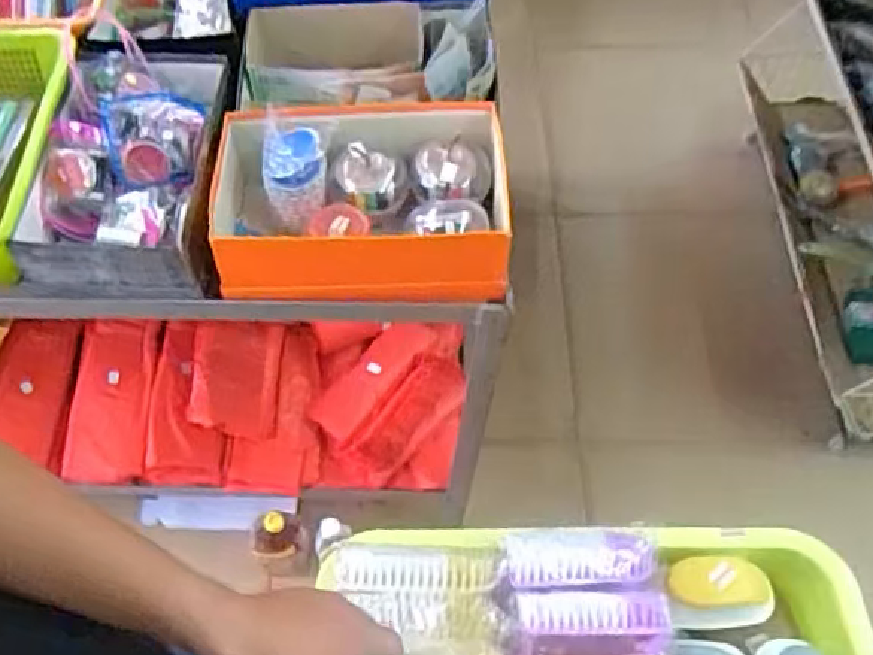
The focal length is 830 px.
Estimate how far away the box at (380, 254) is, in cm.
96.5
